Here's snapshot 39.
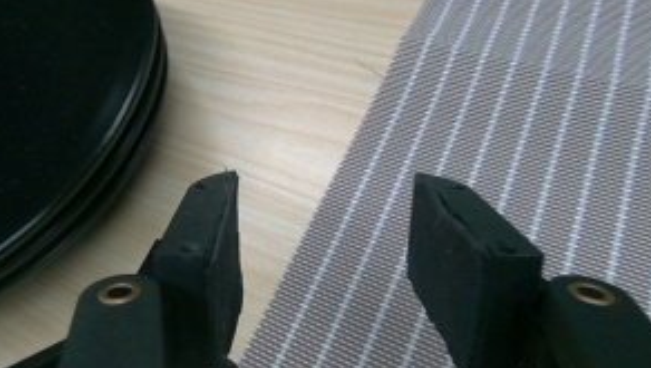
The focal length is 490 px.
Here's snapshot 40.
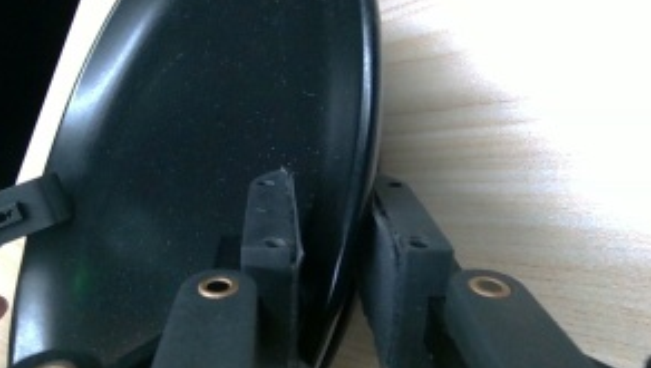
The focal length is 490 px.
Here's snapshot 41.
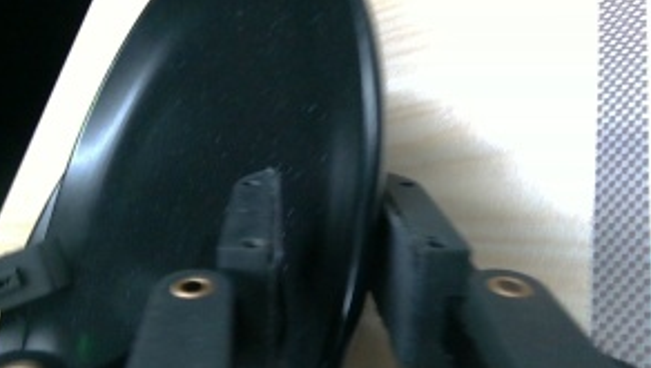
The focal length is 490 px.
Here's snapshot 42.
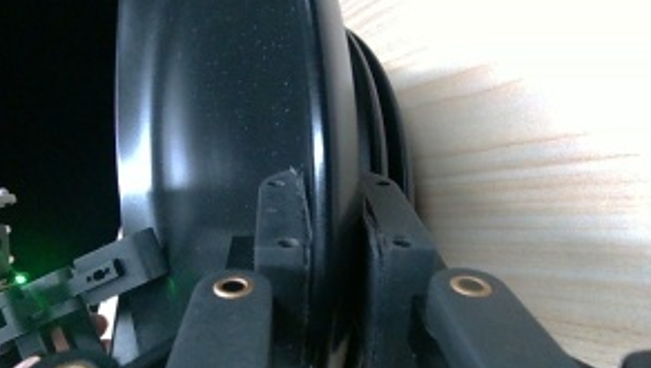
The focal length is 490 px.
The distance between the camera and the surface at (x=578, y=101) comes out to 125 mm.
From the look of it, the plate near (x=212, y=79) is 197 mm from the camera.
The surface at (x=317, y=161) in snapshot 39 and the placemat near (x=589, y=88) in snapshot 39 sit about 117 mm from each other.
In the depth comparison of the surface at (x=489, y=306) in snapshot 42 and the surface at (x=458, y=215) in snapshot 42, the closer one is the surface at (x=489, y=306) in snapshot 42.
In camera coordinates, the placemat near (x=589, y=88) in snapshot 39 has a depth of 210 mm.
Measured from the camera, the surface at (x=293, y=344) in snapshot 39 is 166 mm away.
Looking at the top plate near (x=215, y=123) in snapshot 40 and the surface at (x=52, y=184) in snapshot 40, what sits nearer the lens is the top plate near (x=215, y=123) in snapshot 40.
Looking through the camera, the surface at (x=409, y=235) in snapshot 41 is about 78 mm away.
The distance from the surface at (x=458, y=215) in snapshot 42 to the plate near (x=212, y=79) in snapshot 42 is 113 mm.
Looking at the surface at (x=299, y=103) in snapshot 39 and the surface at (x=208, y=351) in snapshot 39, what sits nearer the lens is the surface at (x=208, y=351) in snapshot 39.
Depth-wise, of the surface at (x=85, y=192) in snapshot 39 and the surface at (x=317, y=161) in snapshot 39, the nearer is the surface at (x=85, y=192) in snapshot 39.
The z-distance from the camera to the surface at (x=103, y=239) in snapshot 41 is 214 mm.
